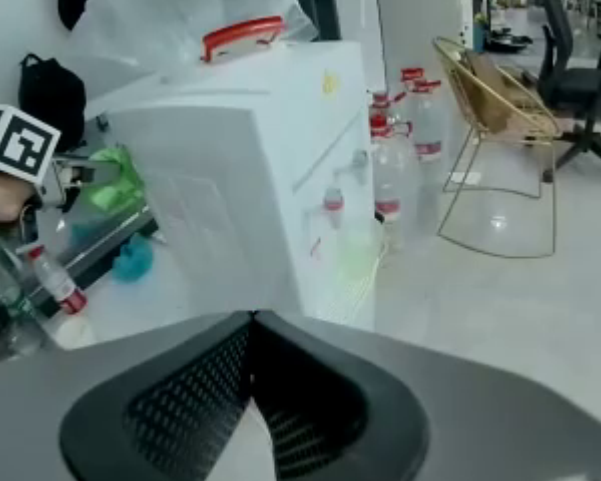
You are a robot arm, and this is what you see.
Point (253, 289) to point (399, 259), how far, in m? Answer: approximately 0.84 metres
Please report the distance between the lens and point (451, 95). (in m) Answer: approximately 1.21 metres
camera to point (279, 439) distance pls
(in m) Answer: approximately 0.11 metres
Tell me by how much point (253, 289) is farther from the camera than point (105, 411). (in m) Answer: approximately 0.38 metres
How far does the camera sit from point (431, 241), in m? Answer: approximately 1.19 metres
